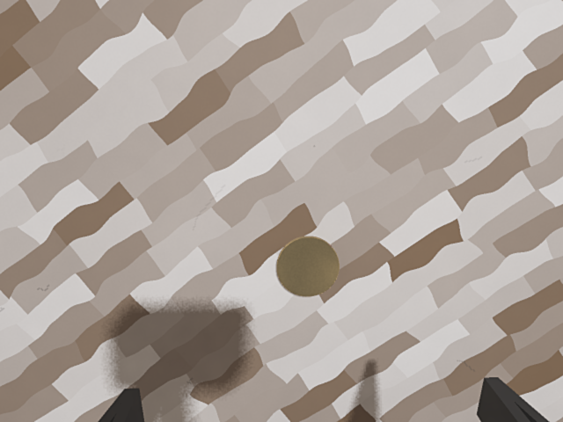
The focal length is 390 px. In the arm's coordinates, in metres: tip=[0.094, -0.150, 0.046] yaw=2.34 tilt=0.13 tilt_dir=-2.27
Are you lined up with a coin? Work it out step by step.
Coin: at (308, 265)
Where the gripper would land: (297, 294)
Error right in the picture ≈ 0.004 m
Error up in the picture ≈ 0.013 m
Picture right, in the arm's axes = (cos(yaw), sin(yaw)) = (cos(2.34), sin(2.34)) = (-0.696, 0.718)
Picture up, in the arm's axes = (-sin(yaw), cos(yaw)) = (-0.718, -0.696)
Move = error right · picture right + error up · picture up = 0.004 · (-0.696, 0.718) + 0.013 · (-0.718, -0.696) = (-0.012, -0.006) m
New position = tip + move = (0.094, -0.150) + (-0.012, -0.006) = (0.082, -0.156) m
Length of the move = √((-0.012)² + (-0.006)²) = 0.013 m
Lined up (within 0.02 m)? 0.013 < 0.02, so yes
